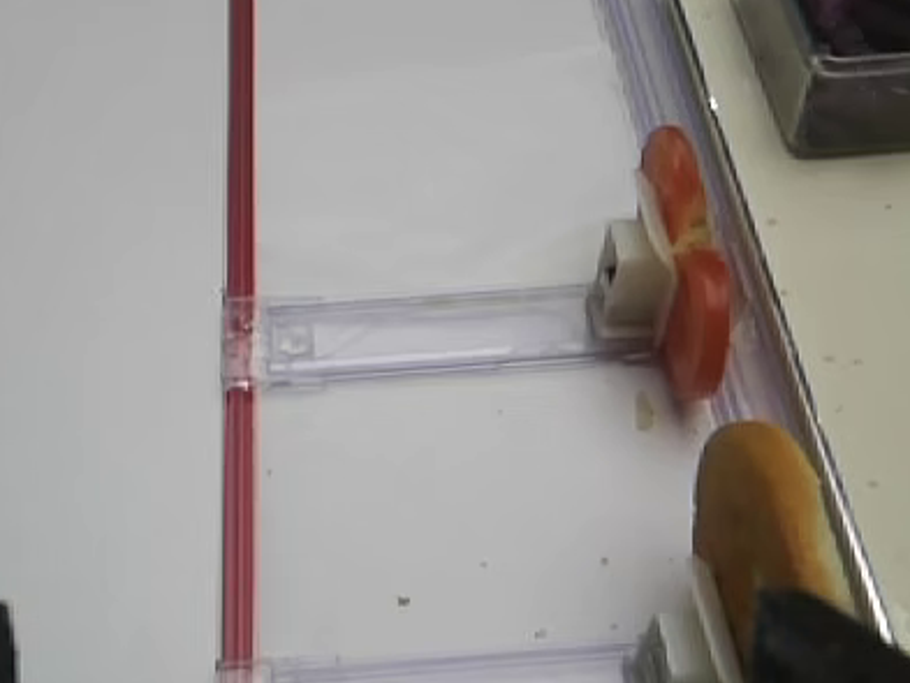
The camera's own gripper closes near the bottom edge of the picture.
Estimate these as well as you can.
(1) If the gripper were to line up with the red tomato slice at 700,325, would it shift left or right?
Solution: right
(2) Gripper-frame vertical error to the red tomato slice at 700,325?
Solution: 30mm down
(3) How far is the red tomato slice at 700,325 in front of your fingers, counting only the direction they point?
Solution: 223mm
